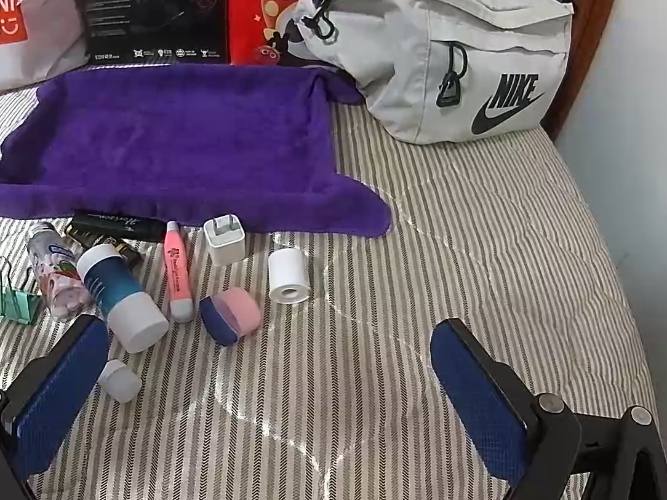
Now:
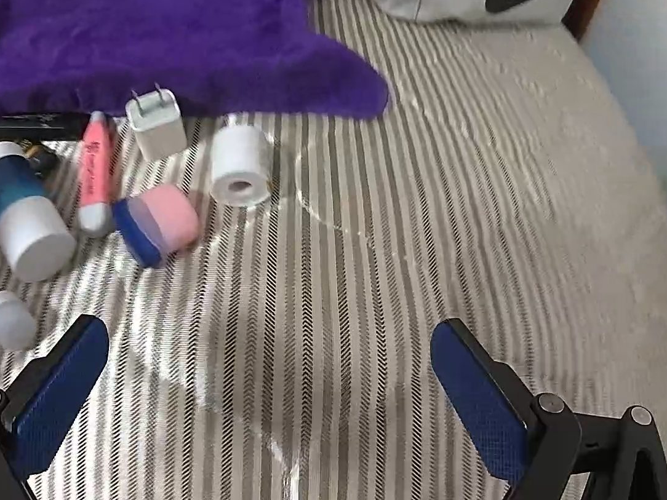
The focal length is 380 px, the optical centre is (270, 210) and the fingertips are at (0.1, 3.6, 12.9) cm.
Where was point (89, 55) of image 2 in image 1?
[149, 162]
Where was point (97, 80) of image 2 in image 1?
[171, 197]
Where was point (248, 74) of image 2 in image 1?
[290, 208]
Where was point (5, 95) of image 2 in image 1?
[89, 198]
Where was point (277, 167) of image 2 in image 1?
[311, 275]
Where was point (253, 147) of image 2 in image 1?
[300, 266]
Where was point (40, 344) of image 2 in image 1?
[142, 397]
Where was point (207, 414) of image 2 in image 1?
[270, 441]
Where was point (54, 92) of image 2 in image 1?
[134, 202]
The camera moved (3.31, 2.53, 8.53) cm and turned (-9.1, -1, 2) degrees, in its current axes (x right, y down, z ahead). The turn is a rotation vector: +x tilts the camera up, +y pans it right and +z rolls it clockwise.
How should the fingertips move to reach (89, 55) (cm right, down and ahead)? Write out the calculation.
In image 1: (149, 162)
Lens distortion: too large to triangulate
Depth ~ 25.6 cm
Right of the camera ~ -14.3 cm
Down from the camera ~ -12.2 cm
Offset = (right, down, depth) - fingertips = (-14.3, -12.2, 25.6) - (0.1, 3.6, 12.9) = (-14.4, -15.8, 12.7) cm
Would closing now pinch that exact spot? no
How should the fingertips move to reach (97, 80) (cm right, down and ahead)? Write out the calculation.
In image 1: (171, 197)
Lens distortion: too large to triangulate
Depth ~ 19.7 cm
Right of the camera ~ -10.2 cm
Down from the camera ~ -7.6 cm
Offset = (right, down, depth) - fingertips = (-10.2, -7.6, 19.7) - (0.1, 3.6, 12.9) = (-10.3, -11.2, 6.8) cm
Would closing now pinch that exact spot? no
